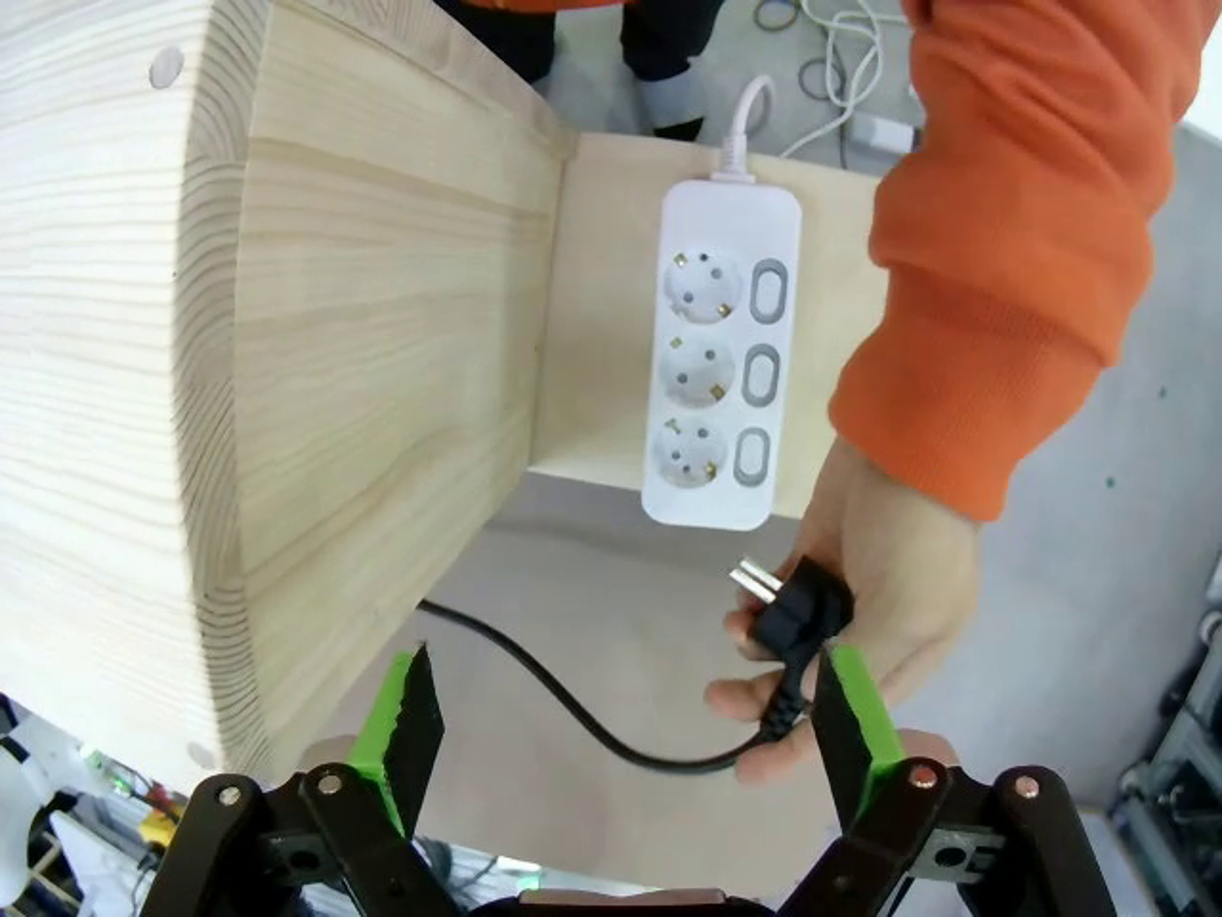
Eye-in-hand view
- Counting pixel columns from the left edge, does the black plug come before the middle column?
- no
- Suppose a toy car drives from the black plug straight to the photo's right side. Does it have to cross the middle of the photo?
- no
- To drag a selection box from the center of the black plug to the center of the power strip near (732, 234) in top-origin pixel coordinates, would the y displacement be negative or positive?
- negative
